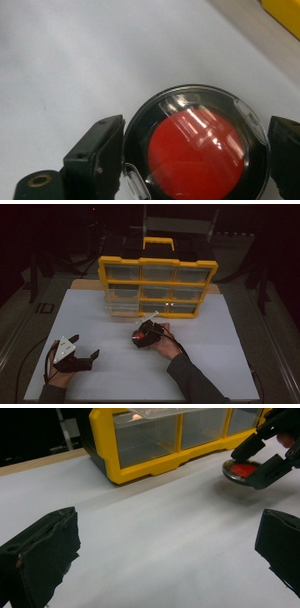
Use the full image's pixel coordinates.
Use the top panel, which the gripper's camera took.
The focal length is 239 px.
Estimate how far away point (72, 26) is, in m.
0.18
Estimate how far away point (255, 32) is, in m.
0.18
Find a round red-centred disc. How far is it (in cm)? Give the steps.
Pixel: (197, 156)
Edge pixels: (161, 122), (230, 191)
Size in pixels = √((230 − 161)² + (191 − 122)²) = 98 px
Physical size ≈ 3.3 cm
Distance = focal length × physical size ÷ size in pixels = 239 × 3.3 ÷ 98 = 8.0 cm
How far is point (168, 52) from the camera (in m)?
0.17
